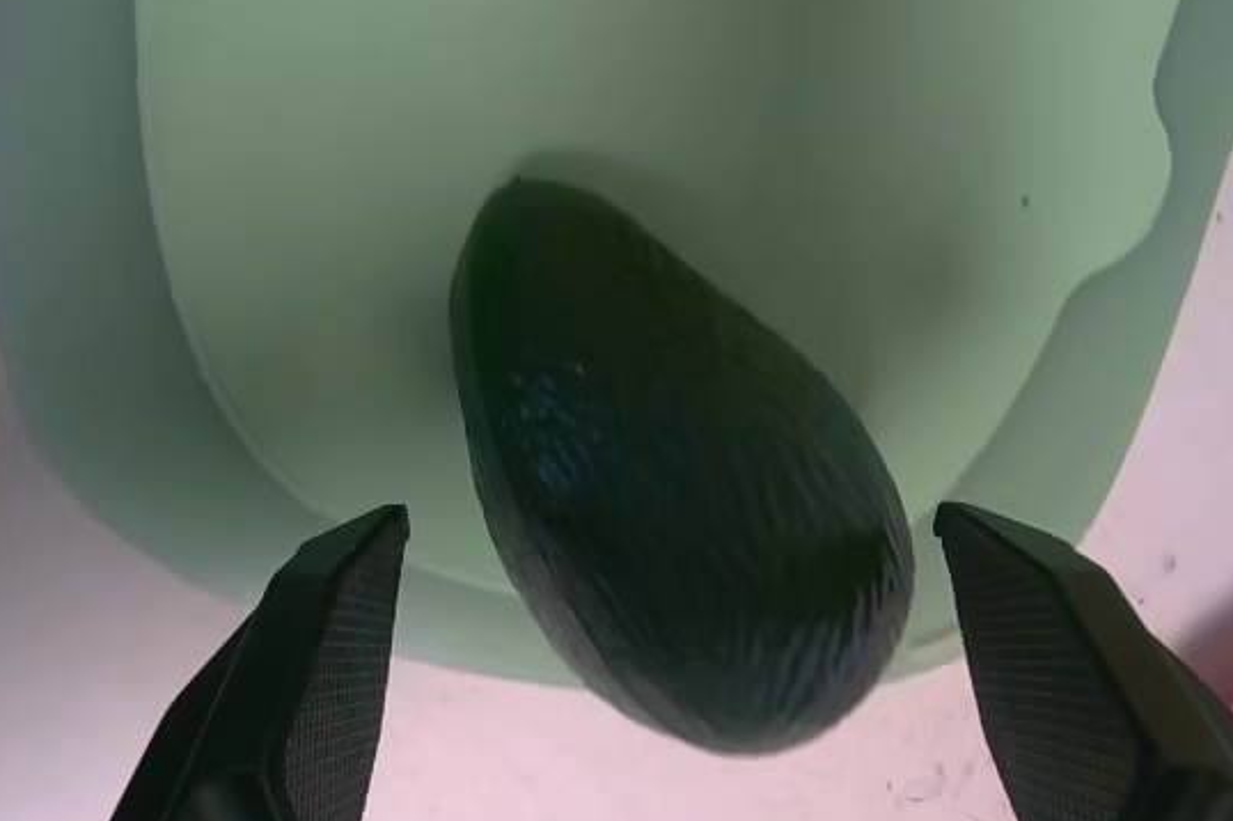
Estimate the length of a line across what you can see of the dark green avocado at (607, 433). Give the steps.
Real size ≈ 8.4 cm
Edges: (455, 281), (865, 691)
Apparent size = √((865 − 455)² + (691 − 281)²) = 580 px
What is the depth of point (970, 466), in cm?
17.2
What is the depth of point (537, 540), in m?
0.119
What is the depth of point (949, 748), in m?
0.188
